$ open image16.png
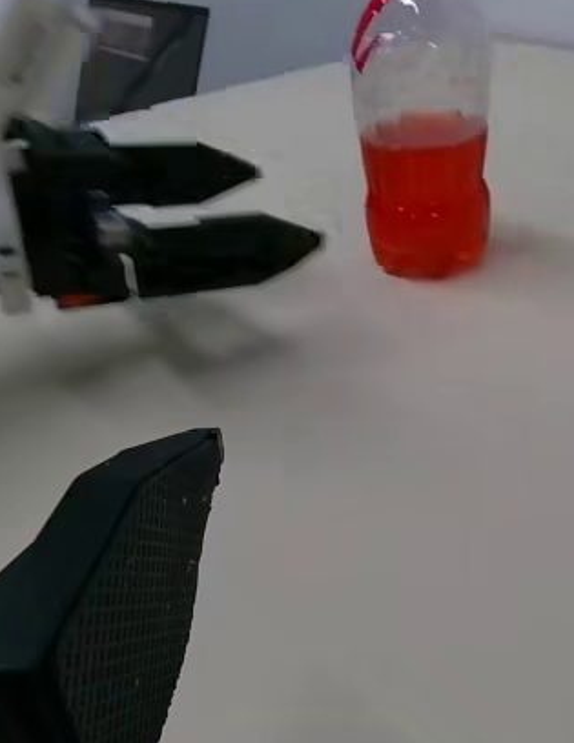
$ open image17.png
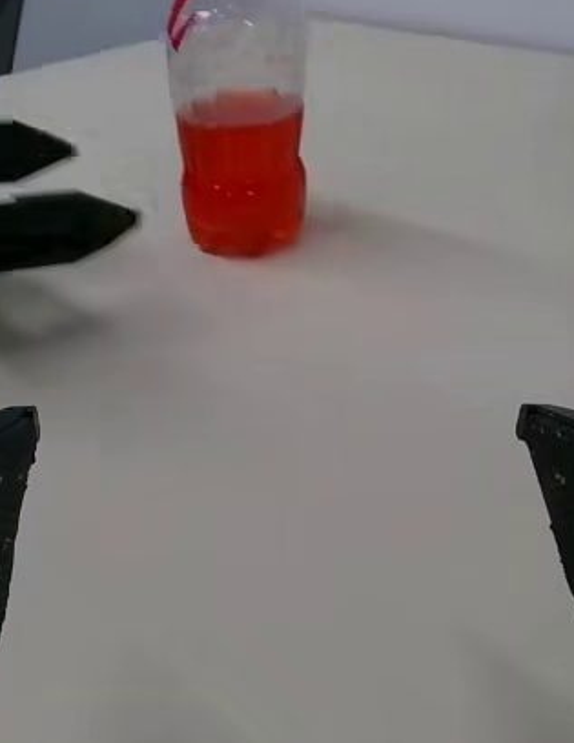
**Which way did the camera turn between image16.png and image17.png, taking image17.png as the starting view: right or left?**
left

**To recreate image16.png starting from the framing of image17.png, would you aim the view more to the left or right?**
left

